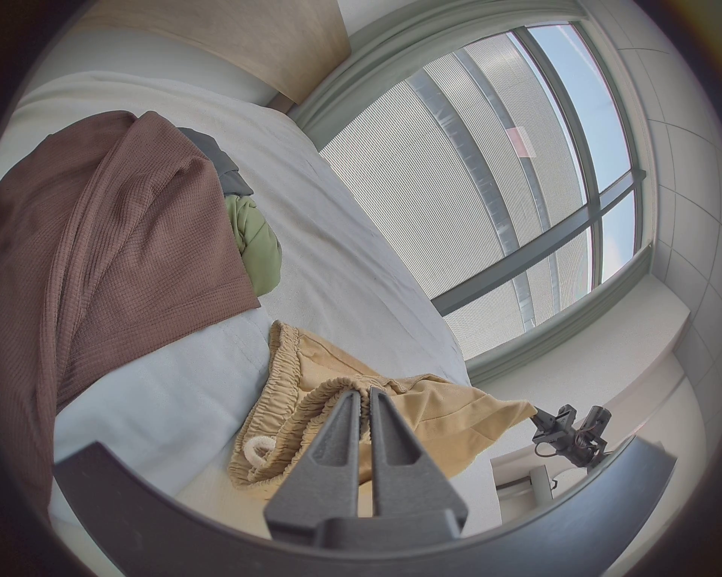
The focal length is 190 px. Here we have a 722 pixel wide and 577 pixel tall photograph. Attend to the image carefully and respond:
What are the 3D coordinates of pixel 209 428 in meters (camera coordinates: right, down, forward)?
(-0.107, 0.098, 0.096)

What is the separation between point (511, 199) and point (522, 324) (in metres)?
1.094

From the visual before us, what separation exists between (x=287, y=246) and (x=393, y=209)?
0.987 metres

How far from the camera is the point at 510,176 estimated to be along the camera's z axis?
947mm

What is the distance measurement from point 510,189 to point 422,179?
2.022 feet

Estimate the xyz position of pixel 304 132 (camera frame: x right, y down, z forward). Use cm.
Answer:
(-28.8, -80.6, 81.1)

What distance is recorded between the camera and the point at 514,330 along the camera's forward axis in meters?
1.455

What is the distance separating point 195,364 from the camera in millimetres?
103

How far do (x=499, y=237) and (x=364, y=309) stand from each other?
1.319 meters

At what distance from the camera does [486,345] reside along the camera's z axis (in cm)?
156.1

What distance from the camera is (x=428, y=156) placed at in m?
0.947

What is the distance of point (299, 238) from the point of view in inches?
13.44

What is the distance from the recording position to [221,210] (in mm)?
151

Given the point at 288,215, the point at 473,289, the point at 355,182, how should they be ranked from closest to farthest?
the point at 288,215
the point at 355,182
the point at 473,289

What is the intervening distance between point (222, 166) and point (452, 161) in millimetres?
1205

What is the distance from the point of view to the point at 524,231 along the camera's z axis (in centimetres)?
113.7

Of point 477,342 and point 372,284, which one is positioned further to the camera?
point 477,342

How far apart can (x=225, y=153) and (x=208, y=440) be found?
0.308m

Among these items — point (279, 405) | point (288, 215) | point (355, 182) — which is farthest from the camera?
point (355, 182)

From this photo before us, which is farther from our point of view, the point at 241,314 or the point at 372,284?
the point at 372,284

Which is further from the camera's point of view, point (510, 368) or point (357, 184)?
point (510, 368)

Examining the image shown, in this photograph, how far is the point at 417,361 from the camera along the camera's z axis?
0.513m

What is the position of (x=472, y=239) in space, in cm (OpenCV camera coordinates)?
(77.3, -34.4, 121.0)
